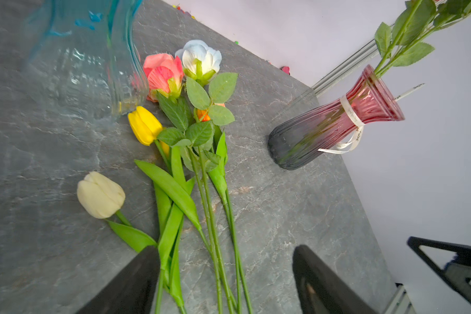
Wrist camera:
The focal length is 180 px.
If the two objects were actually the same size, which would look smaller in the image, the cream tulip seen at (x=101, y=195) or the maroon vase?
the maroon vase
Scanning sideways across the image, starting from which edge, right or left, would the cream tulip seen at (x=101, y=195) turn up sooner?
left
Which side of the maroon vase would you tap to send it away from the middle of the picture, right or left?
left
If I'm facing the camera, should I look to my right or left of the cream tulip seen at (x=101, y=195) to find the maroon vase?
left
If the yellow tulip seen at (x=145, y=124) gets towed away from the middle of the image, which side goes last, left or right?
right
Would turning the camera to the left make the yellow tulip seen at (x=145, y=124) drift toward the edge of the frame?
no
